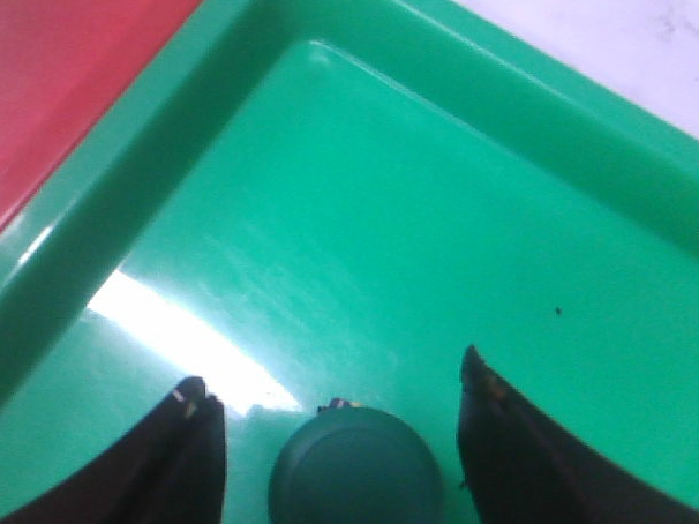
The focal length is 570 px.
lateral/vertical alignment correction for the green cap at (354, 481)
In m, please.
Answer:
right: 0.003 and down: 0.018
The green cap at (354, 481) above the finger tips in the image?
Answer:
no
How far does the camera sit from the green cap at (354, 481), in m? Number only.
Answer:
0.125
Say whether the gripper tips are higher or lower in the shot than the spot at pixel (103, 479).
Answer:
higher
